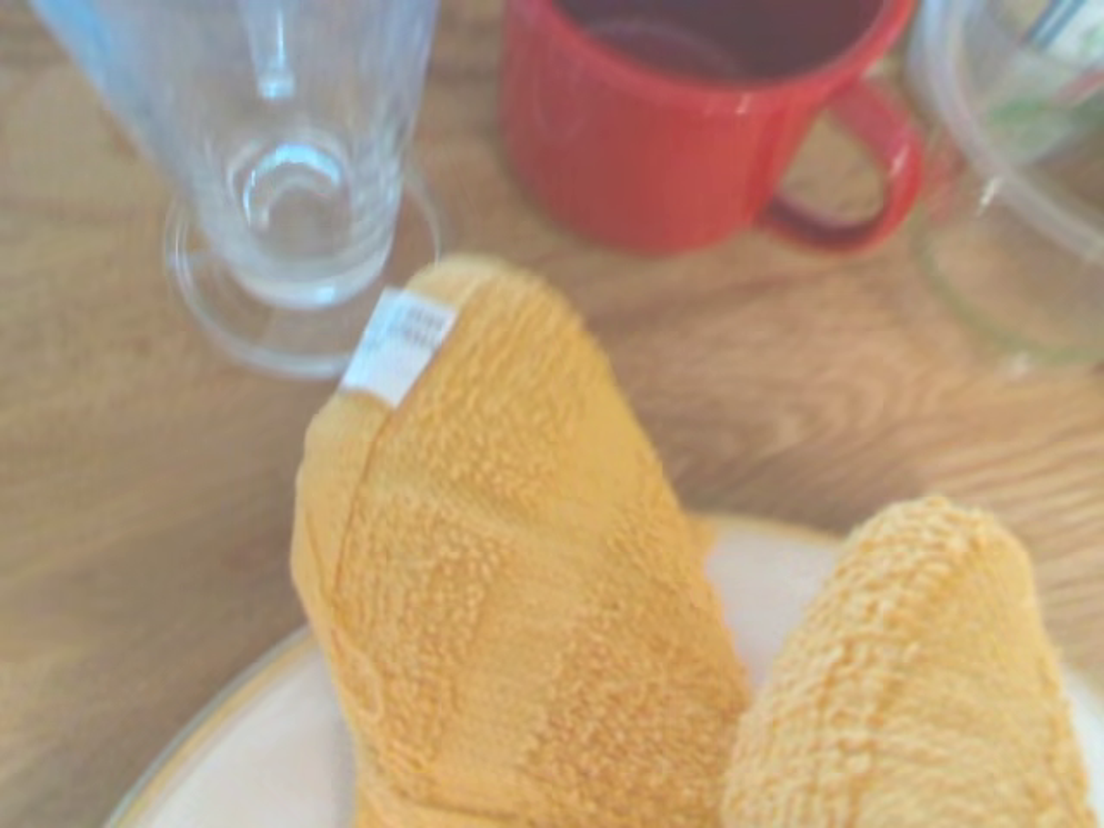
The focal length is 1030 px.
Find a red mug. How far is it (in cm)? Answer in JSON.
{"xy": [690, 121], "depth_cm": 22.1}
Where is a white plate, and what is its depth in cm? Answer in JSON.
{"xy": [244, 759], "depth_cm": 20.7}
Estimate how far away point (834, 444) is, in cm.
27.0
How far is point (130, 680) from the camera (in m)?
0.23
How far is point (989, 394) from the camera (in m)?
0.28
